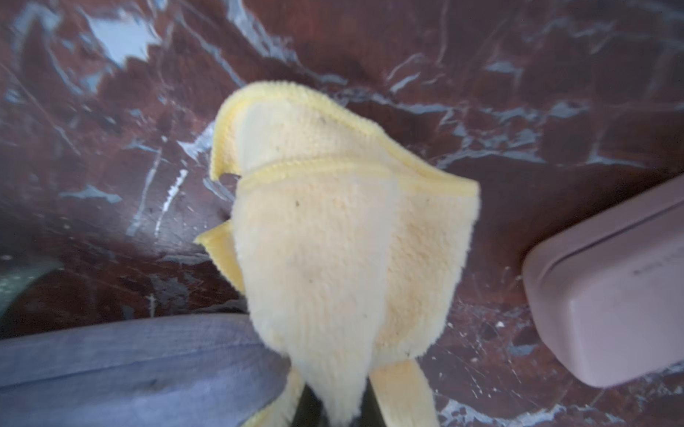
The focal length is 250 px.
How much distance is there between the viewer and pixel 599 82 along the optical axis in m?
0.110

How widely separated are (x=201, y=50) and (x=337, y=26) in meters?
0.050

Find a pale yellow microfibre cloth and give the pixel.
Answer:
(334, 244)

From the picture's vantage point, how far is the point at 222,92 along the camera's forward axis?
9.4 cm

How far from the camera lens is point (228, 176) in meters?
0.102

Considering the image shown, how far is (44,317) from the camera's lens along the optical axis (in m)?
0.110

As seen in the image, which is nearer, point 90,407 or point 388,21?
point 90,407

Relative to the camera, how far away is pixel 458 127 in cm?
10.8

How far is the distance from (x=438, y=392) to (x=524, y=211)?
0.111m

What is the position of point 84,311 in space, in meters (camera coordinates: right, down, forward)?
(-0.119, 0.042, 0.111)

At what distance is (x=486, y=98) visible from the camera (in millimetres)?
106

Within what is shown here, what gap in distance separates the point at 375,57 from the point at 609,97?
106 mm

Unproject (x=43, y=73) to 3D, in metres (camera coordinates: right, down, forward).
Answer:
(-0.105, -0.046, 0.085)

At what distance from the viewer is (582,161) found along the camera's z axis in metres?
0.119

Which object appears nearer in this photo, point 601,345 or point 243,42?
point 243,42

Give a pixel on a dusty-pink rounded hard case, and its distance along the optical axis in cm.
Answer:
(622, 294), 10.4 cm

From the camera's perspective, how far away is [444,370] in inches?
5.80
